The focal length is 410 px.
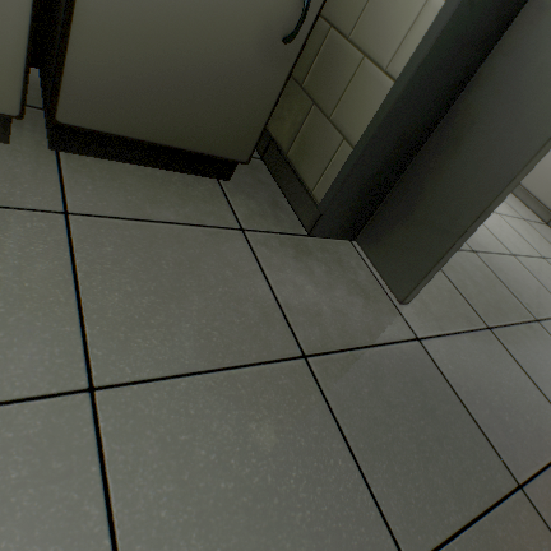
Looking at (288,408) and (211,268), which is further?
(211,268)

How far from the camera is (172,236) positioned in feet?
3.96

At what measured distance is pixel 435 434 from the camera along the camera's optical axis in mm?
1096

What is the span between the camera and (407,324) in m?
1.41

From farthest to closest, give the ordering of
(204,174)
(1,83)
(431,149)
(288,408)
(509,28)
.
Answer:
1. (204,174)
2. (431,149)
3. (509,28)
4. (1,83)
5. (288,408)

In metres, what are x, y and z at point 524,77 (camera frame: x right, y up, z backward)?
(0.74, 0.59, -1.09)

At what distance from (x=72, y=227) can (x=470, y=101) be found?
1227 millimetres

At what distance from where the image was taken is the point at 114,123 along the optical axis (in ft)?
3.95

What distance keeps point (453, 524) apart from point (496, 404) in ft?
1.72

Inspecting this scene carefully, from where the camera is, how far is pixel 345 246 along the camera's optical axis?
160cm

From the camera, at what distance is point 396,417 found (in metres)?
1.08

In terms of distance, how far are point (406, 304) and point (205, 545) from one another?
1.05 m

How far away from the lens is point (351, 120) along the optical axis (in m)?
1.38

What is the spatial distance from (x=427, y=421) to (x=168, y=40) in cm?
124

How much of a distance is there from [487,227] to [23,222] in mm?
2636

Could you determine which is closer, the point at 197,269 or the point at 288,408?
the point at 288,408

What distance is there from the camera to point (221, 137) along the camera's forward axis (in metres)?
1.35

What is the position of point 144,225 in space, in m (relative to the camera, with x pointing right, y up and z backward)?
(-0.36, 0.15, -1.19)

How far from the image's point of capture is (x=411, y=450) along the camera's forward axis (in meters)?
1.02

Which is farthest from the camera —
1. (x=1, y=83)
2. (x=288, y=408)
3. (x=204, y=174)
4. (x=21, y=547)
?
(x=204, y=174)

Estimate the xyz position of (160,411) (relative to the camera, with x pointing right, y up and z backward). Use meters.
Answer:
(-0.21, -0.26, -0.84)

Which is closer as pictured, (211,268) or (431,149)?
(211,268)

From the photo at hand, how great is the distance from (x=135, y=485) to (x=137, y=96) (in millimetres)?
961
